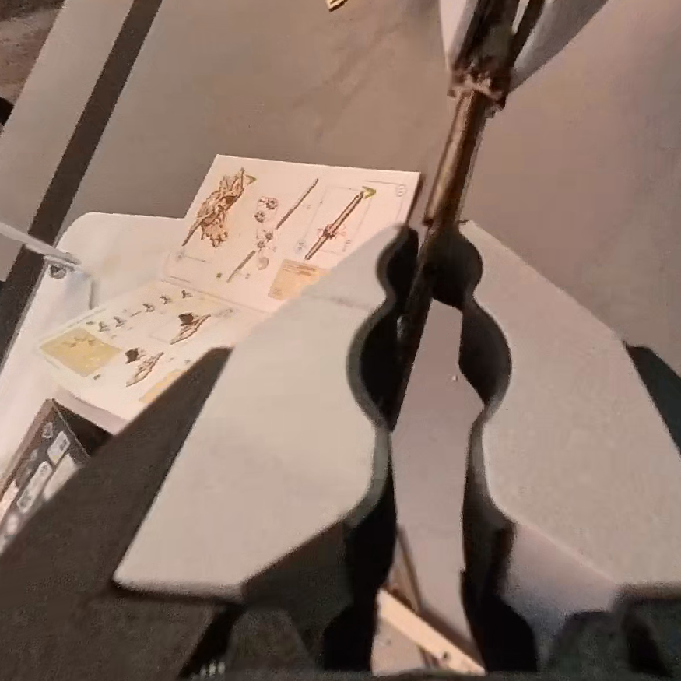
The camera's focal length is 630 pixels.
Of the pair point (197, 43) and point (499, 134), the one farther out is point (197, 43).
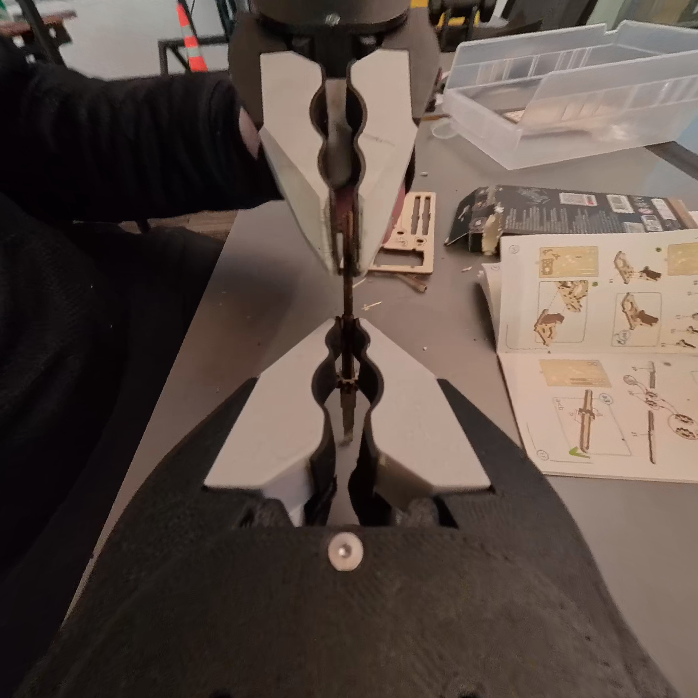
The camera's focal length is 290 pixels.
Of the pair point (82, 20) and point (537, 343), the one farther out is point (82, 20).
